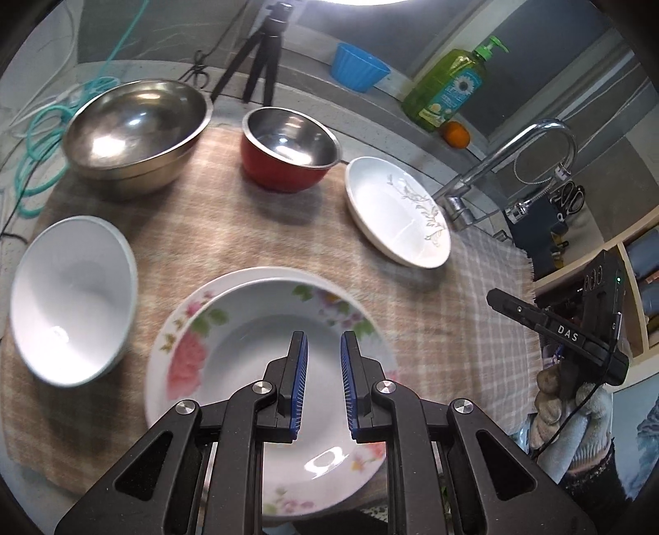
Query: dist the floral plate at (x=246, y=329) to the checked cloth at (x=246, y=230)? Tell me briefly.
Result: approx 0.097 m
Query: Say the depth of the floral plate at (x=246, y=329). Answer in a sentence.
Result: The camera is 0.174 m from the floral plate at (x=246, y=329).
Query: quick check: the checked cloth at (x=246, y=230) or the spot at (x=526, y=230) closer to cam? Answer in a sentence.
Result: The checked cloth at (x=246, y=230) is closest.
Query: Is the spot at (x=379, y=180) farther from the camera than the spot at (x=498, y=110), or is it the other way around? Tell me briefly.
Result: Farther: the spot at (x=498, y=110)
Query: I need to know if the spot at (x=180, y=212) is closer than 0.32 m to the camera. Reply YES or NO.
Result: YES
Query: I want to know how far the spot at (x=259, y=123) is from the spot at (x=374, y=111). Tell me briefly.
Result: Close to 0.277 m.
Query: In this image, is the spot at (x=259, y=123) over 0.1 m away from the camera? Reply YES or NO.
Result: YES
Query: depth from camera for the spot at (x=512, y=261)
Tell me briefly.
Result: Close to 0.531 m.
